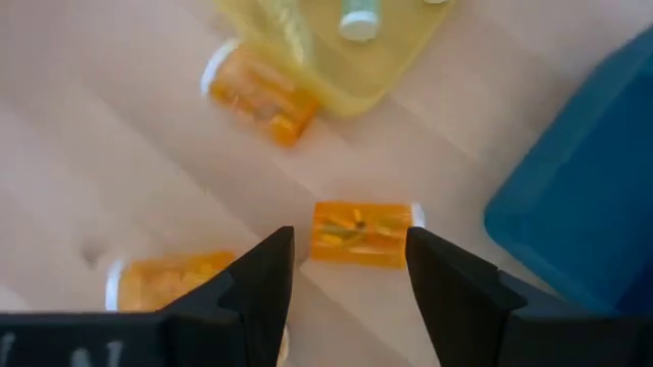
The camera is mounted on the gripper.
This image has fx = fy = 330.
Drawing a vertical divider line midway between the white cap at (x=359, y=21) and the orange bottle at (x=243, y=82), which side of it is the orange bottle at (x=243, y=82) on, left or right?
left
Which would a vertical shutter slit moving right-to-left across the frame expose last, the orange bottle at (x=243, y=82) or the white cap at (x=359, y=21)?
the orange bottle
